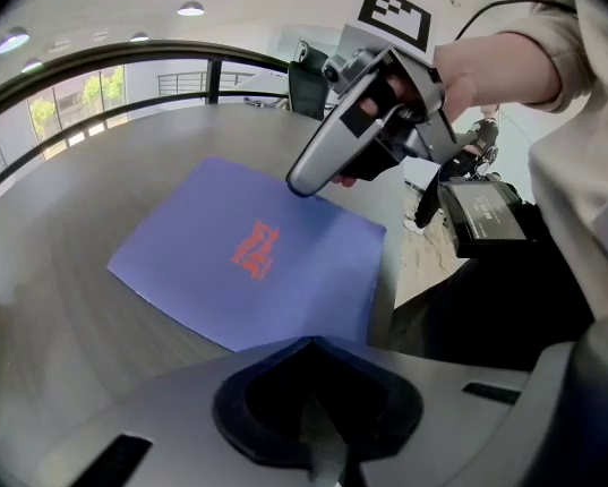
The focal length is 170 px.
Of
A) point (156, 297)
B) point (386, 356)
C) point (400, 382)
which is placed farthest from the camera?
point (156, 297)

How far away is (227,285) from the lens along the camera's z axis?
0.121 metres

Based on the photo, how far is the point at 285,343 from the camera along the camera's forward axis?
0.095 m

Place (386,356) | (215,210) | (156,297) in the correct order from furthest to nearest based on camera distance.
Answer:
1. (215,210)
2. (156,297)
3. (386,356)

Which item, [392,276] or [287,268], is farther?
[392,276]

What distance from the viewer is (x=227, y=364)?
0.223 ft

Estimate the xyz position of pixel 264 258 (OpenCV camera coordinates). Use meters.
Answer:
(-0.032, 0.012, 0.137)

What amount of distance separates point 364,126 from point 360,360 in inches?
5.74

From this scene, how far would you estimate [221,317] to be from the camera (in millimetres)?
109

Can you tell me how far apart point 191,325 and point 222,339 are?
0.025 meters

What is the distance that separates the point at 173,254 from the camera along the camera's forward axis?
124mm

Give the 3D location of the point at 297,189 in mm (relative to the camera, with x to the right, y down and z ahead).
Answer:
(-6, -42, 131)

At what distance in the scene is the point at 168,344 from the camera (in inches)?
3.65

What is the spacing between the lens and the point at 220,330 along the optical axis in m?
0.105

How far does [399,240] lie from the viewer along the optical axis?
235 mm

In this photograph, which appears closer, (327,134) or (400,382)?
(400,382)

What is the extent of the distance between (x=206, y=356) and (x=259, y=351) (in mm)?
48

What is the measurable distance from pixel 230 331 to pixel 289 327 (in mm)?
42

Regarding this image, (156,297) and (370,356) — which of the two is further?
(156,297)

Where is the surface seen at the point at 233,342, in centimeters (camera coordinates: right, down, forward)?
(-4.9, 6.7, 10.3)

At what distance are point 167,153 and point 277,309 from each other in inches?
13.02

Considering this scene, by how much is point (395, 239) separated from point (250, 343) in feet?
0.753

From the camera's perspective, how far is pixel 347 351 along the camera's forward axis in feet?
0.265
